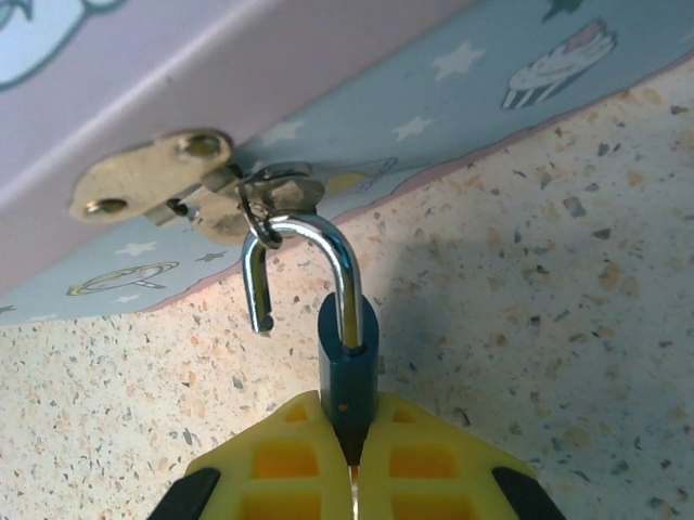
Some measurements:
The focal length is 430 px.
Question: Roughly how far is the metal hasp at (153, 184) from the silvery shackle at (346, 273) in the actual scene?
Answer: ~3.2 cm.

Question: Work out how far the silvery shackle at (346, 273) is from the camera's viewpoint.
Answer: ~7.0 cm.

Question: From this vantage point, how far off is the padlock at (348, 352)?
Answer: ~7.4 cm.

